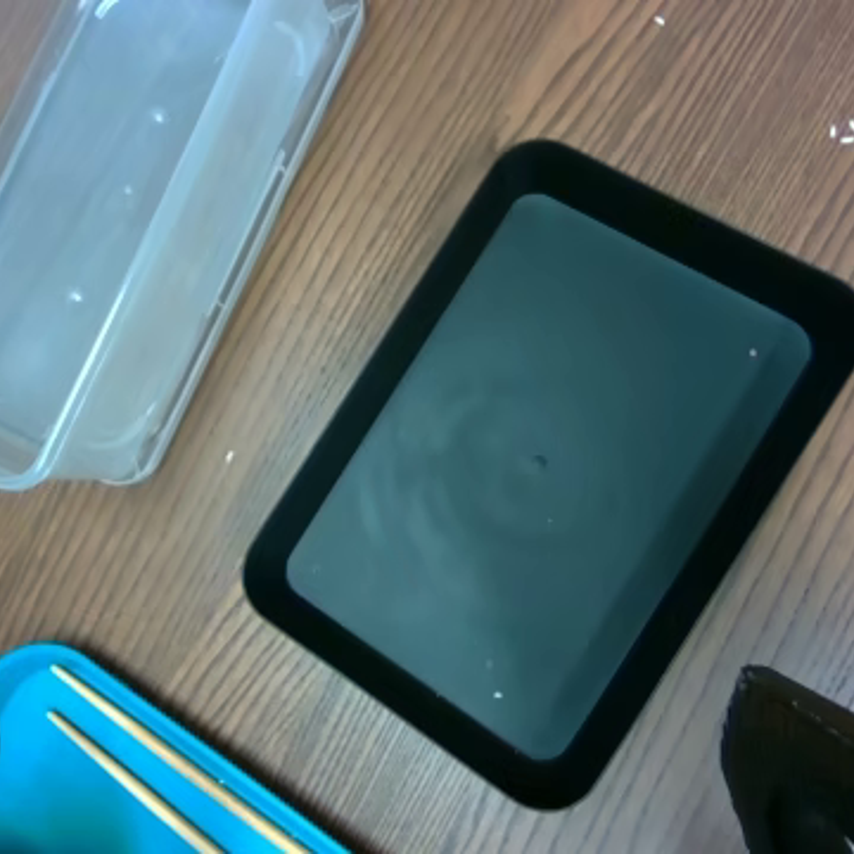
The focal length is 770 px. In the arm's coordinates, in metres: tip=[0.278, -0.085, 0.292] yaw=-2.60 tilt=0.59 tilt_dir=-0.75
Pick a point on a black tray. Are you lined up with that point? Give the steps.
Black tray: at (606, 406)
Where the gripper would land: (464, 573)
Gap right in the image ≈ 0.072 m
Gap up in the image ≈ 0.083 m
Image right, in the arm's axes = (cos(yaw), sin(yaw)) = (cos(-2.60), sin(-2.60)) = (-0.857, -0.516)
Image up, in the arm's axes = (-sin(yaw), cos(yaw)) = (0.516, -0.857)
Move = gap right × image right + gap up × image up = 0.072 × (-0.857, -0.516) + 0.083 × (0.516, -0.857) = (-0.019, -0.108) m
Target = tip + move = (0.278, -0.085) + (-0.019, -0.108) = (0.259, -0.193) m
Length of the move = √((-0.019)² + (-0.108)²) = 0.110 m
Lined up (within 0.02 m)? 0.110 ≥ 0.02, so no
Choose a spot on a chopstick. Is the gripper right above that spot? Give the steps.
Chopstick: at (131, 724)
Where the gripper would land: (464, 573)
Gap right in the image ≈ -0.175 m
Gap up in the image ≈ -0.081 m
Image right, in the arm's axes = (cos(yaw), sin(yaw)) = (cos(-2.60), sin(-2.60)) = (-0.857, -0.516)
Image up, in the arm's axes = (-sin(yaw), cos(yaw)) = (0.516, -0.857)
Move = gap right × image right + gap up × image up = -0.175 × (-0.857, -0.516) + (-0.081) × (0.516, -0.857) = (0.108, 0.160) m
Target = tip + move = (0.278, -0.085) + (0.108, 0.160) = (0.386, 0.075) m
Length of the move = √(0.108² + 0.160²) = 0.193 m
Lined up (within 0.02 m)? 0.193 ≥ 0.02, so no
